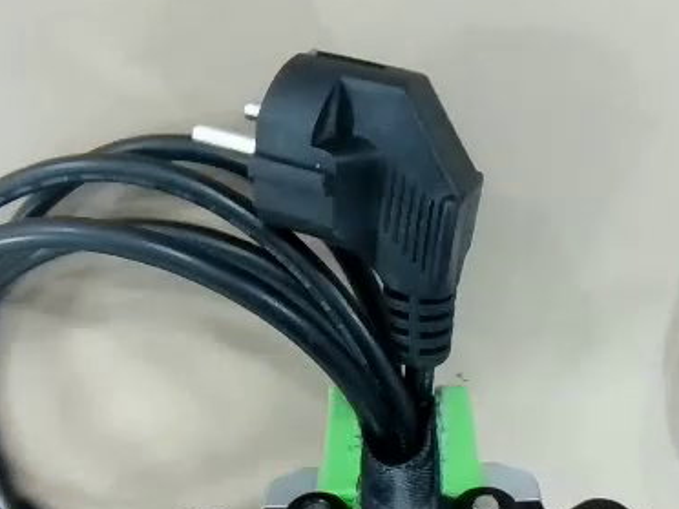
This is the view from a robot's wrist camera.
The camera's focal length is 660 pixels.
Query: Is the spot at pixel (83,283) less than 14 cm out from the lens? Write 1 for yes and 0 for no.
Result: 0
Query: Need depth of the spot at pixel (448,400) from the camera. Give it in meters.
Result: The distance from the camera to the spot at pixel (448,400) is 0.135 m.
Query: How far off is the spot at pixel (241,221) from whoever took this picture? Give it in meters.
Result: The depth of the spot at pixel (241,221) is 0.136 m.
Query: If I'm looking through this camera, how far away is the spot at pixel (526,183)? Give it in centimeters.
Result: From the viewpoint of this photo, the spot at pixel (526,183) is 16.0 cm away.
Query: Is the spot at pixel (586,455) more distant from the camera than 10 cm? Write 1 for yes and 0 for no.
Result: 1
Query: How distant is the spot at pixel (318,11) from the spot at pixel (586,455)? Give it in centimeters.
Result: A string stretched from the spot at pixel (586,455) to the spot at pixel (318,11) would measure 14.6 cm.
